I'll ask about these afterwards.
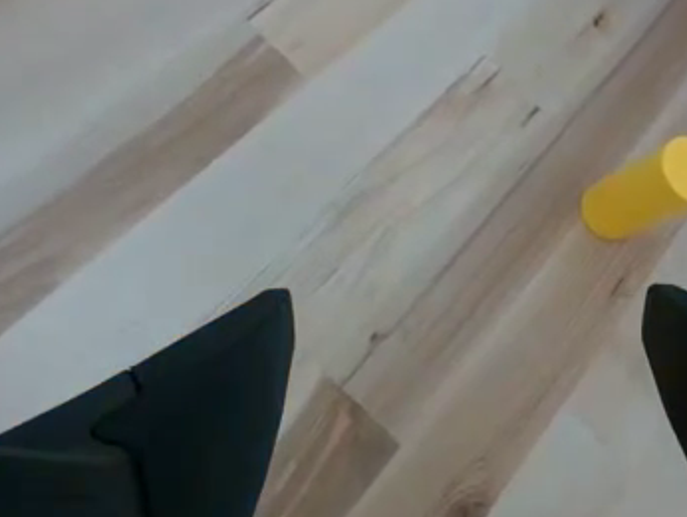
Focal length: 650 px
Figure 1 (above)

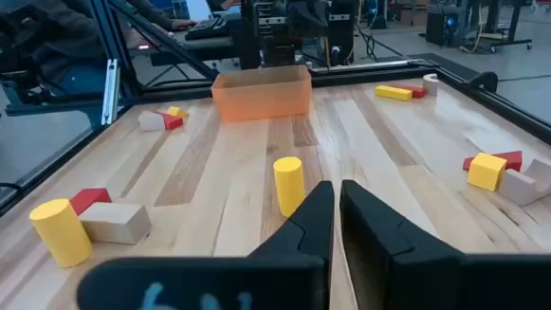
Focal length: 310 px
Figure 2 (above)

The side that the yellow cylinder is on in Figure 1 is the right.
